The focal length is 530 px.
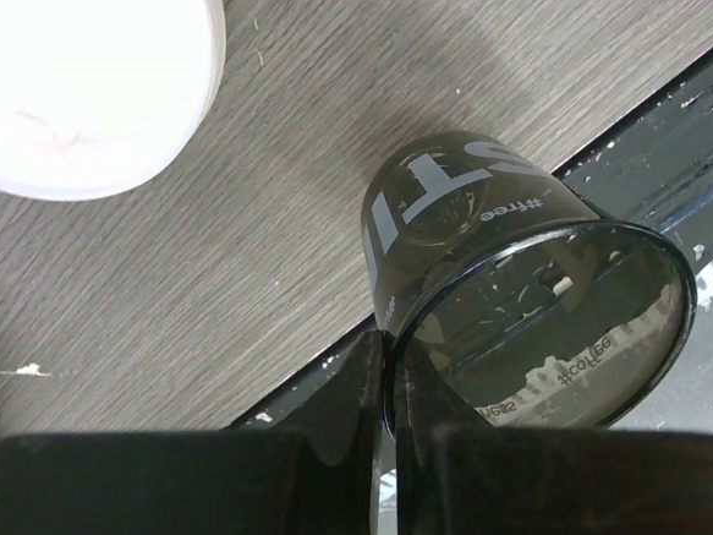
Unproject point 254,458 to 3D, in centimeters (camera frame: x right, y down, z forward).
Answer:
(-0.6, 1.2, 3.3)

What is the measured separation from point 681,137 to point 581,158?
4.4 cm

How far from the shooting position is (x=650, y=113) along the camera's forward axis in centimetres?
21.0

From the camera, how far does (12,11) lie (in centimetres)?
14.2

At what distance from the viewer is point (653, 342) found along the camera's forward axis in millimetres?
147

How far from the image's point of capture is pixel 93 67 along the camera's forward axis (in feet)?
0.50

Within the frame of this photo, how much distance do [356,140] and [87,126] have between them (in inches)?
3.64

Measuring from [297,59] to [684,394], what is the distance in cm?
31.6

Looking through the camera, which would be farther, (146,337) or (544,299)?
(146,337)

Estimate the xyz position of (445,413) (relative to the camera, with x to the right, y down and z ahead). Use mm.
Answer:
(15, 24, 86)

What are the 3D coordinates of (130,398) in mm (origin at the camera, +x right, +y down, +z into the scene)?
(-118, 69, 284)

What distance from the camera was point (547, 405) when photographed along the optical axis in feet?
0.53

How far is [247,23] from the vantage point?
0.589 feet

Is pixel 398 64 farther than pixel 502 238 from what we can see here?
Yes

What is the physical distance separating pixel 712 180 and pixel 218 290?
0.23 m

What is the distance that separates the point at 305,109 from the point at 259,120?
17 mm

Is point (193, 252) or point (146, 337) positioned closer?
point (193, 252)

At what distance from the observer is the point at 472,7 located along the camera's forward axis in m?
0.18

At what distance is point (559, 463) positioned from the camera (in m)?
0.03

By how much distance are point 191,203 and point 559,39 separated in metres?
0.15

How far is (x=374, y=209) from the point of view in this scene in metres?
0.18

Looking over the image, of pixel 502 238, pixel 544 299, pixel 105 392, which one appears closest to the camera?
pixel 502 238

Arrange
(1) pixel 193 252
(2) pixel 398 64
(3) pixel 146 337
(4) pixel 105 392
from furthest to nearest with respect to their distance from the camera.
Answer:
(4) pixel 105 392 > (3) pixel 146 337 > (1) pixel 193 252 > (2) pixel 398 64
